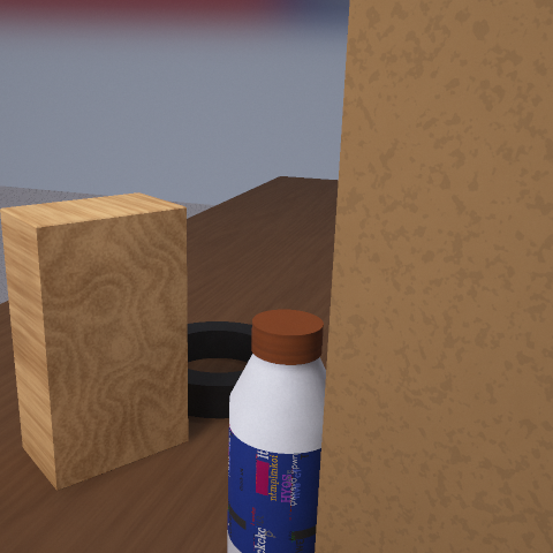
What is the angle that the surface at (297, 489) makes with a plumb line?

0°.

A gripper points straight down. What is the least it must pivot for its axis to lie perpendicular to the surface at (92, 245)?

90°.

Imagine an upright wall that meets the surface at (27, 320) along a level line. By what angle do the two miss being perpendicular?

90°.

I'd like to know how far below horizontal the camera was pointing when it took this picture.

17°.

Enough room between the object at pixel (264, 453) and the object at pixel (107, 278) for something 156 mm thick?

Nope.

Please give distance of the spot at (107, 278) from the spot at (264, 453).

128 mm.

